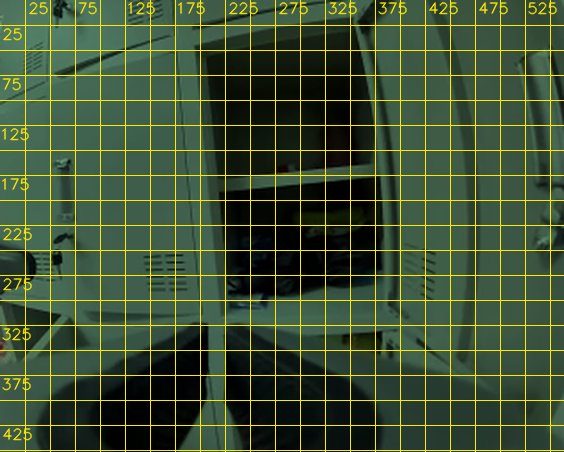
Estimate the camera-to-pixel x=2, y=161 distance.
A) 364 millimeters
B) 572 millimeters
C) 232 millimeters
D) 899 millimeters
A
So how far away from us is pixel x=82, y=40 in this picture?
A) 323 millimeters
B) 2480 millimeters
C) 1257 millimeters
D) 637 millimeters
A
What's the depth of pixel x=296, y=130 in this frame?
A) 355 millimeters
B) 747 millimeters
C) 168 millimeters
B
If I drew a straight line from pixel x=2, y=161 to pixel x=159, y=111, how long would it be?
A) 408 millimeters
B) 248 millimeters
A
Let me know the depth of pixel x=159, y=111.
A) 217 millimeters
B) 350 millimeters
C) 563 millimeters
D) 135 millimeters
B
